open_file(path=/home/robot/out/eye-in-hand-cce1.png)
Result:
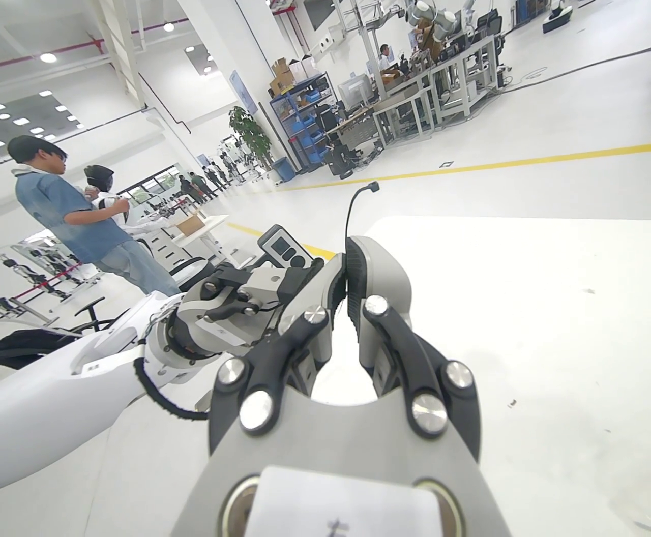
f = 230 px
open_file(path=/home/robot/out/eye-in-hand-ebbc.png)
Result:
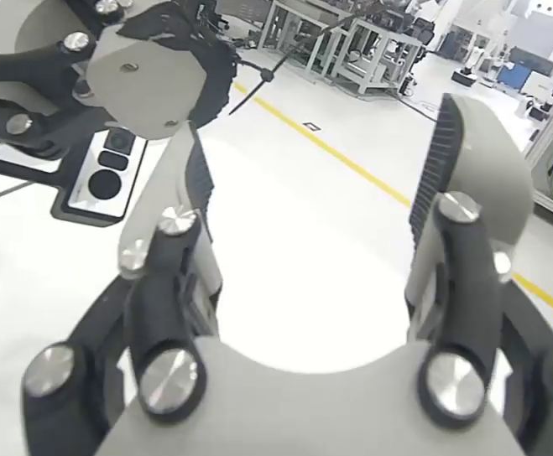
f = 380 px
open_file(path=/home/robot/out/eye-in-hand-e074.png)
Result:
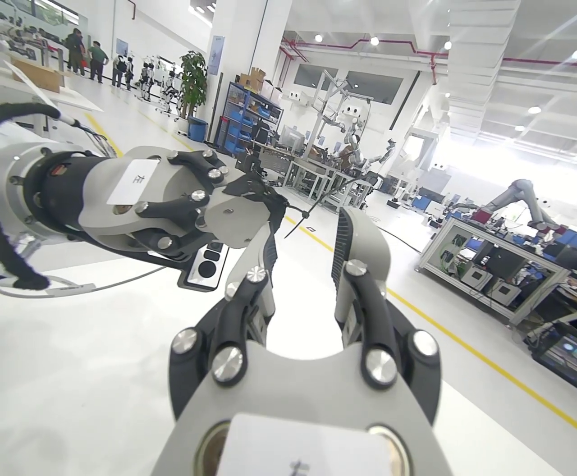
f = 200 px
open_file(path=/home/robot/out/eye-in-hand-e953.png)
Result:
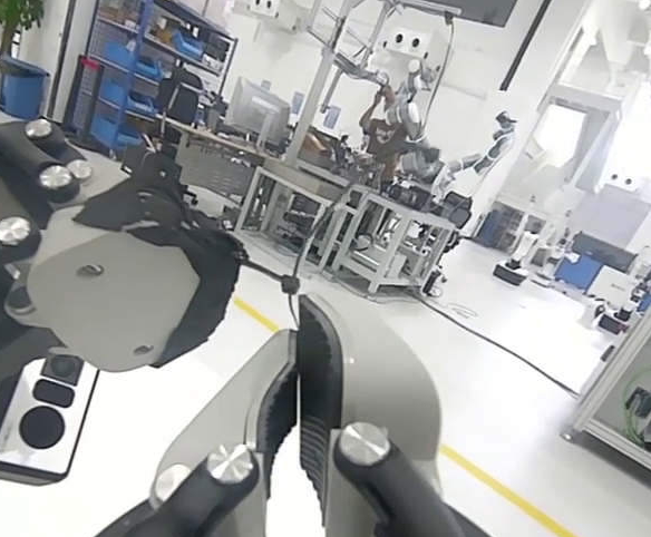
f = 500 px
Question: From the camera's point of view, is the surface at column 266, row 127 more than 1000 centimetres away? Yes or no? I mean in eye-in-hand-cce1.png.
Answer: No.

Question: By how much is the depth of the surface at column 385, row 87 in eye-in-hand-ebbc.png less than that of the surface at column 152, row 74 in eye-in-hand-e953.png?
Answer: 86 centimetres.

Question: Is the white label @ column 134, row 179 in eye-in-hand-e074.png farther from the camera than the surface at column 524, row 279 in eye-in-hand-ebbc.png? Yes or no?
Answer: No.

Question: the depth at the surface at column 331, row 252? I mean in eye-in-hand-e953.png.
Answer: 451 centimetres.

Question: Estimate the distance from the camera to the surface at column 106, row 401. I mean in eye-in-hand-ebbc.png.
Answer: 8 centimetres.

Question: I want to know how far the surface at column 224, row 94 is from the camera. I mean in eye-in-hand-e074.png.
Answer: 490 centimetres.

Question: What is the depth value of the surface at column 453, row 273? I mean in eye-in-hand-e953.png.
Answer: 618 centimetres.

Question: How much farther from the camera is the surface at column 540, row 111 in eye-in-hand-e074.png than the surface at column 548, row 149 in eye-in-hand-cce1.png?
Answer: 286 centimetres.

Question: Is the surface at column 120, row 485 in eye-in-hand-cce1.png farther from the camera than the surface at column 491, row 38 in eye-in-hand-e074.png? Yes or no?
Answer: No.

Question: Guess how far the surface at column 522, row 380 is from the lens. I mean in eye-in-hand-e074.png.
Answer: 169 centimetres.

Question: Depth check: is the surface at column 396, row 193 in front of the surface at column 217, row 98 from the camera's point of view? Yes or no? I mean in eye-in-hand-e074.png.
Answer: No.

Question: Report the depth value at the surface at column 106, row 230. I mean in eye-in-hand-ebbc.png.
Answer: 51 centimetres.

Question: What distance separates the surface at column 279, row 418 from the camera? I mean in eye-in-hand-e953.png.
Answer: 10 centimetres.

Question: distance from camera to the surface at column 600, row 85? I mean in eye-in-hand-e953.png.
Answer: 654 centimetres.

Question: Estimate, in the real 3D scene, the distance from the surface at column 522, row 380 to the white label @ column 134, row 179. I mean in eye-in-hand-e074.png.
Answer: 285 centimetres.

